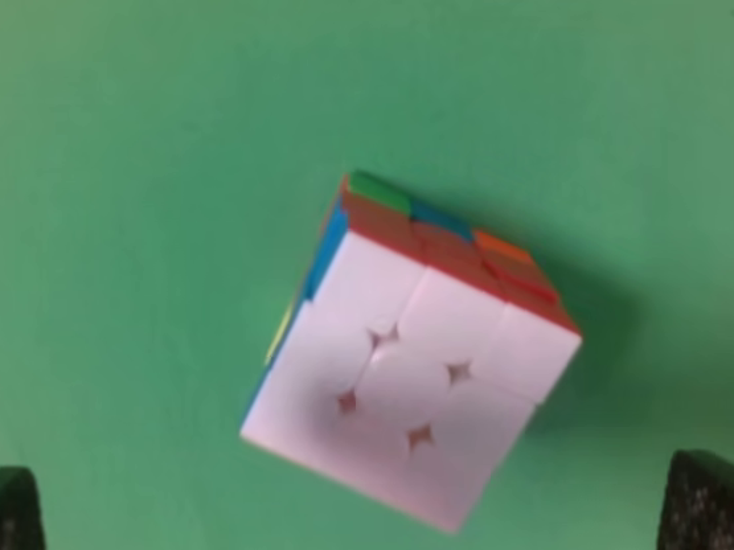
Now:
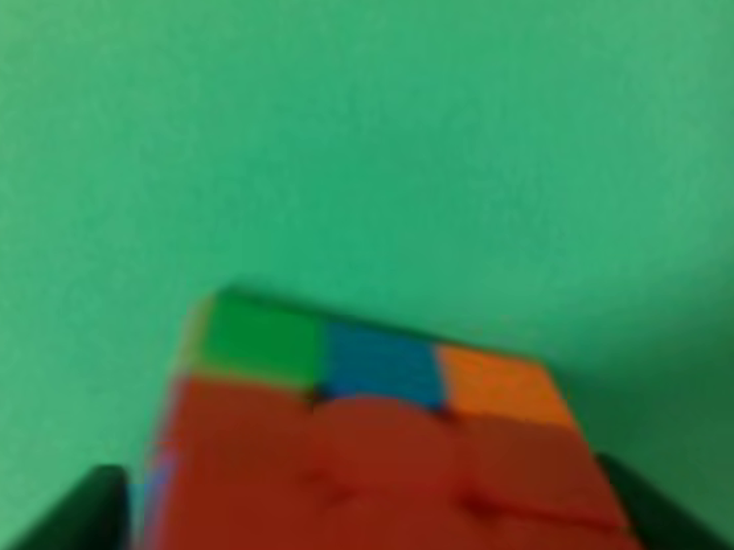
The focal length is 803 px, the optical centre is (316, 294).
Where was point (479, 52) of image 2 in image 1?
[481, 62]
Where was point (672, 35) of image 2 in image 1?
[585, 57]
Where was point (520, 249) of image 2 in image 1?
[502, 174]
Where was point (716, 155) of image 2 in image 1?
[611, 124]
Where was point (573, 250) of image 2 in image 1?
[532, 176]
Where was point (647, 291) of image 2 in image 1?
[575, 202]
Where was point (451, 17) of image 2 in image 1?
[467, 44]
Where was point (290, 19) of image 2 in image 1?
[382, 41]
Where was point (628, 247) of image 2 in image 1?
[564, 176]
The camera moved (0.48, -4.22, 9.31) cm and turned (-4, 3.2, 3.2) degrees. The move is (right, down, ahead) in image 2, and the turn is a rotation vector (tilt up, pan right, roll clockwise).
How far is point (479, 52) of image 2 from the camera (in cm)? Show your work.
In image 1: (481, 62)
Lens distortion: small
With the camera's turn undone = (481, 62) rotated by (4, -3.2, -3.2) degrees = (423, -5)
Disparity in y = -5 - 52 = -57 px
Pixels from centre = -5 - 294 = -299 px
Depth = (focal length * move down - pixels from centre * move ahead) / disparity = (803 * (-4.22) - (-299) * 9.31) / (-57) = (-3388.66 - (-2783.69)) / (-57) = -604.97 / (-57) = 10.6 cm
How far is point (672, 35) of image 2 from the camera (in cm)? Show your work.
In image 1: (585, 57)
Lens distortion: small
With the camera's turn undone = (585, 57) rotated by (4, -3.2, -3.2) degrees = (527, -14)
Disparity in x = 527 - 672 = -145 px
Pixels from centre = 527 - 316 = 211 px
Depth = (focal length * move right - pixels from centre * move ahead) / disparity = (803 * 0.48 - 211 * 9.31) / (-145) = (385.44 - 1964.41) / (-145) = -1578.97 / (-145) = 10.9 cm
